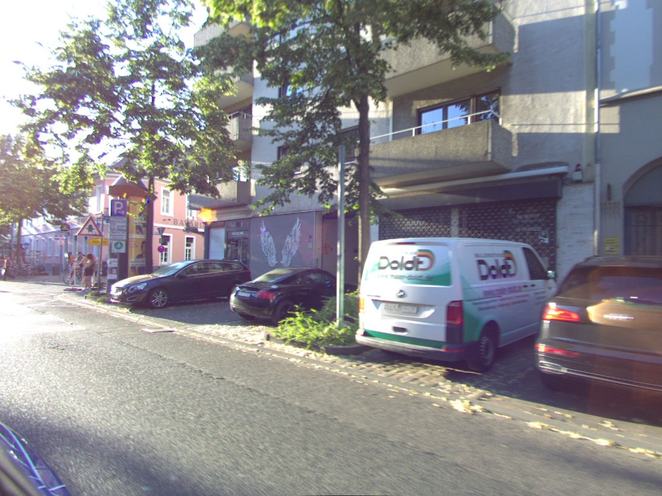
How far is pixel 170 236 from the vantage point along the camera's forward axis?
3752 centimetres

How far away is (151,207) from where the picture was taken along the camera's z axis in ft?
52.4

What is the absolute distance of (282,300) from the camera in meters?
9.56

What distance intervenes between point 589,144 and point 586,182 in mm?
913

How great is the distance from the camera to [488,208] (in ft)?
38.7

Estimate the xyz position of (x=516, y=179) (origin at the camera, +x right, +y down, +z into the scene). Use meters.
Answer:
(5.21, -1.87, 11.33)

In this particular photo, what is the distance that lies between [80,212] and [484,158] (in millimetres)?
34700

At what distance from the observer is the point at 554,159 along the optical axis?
1065 cm

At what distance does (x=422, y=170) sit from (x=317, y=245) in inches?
255

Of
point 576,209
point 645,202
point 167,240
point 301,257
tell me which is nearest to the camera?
point 645,202

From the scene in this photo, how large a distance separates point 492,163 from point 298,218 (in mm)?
8911

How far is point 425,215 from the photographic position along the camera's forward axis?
43.5 feet

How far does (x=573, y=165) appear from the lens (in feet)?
33.8

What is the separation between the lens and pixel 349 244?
18807 millimetres

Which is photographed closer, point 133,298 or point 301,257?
point 133,298

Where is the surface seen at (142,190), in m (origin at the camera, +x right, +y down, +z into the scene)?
(-7.96, -2.39, 17.93)

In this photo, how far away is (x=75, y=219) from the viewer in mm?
40175

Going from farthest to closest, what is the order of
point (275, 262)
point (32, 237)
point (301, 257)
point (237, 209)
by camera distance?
point (32, 237) → point (237, 209) → point (275, 262) → point (301, 257)

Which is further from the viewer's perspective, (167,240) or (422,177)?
(167,240)

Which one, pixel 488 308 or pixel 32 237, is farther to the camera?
pixel 32 237

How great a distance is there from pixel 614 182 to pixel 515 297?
18.5 ft

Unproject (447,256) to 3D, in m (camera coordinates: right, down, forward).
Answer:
(1.57, 0.11, 5.47)

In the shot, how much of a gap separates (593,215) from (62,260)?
153 ft
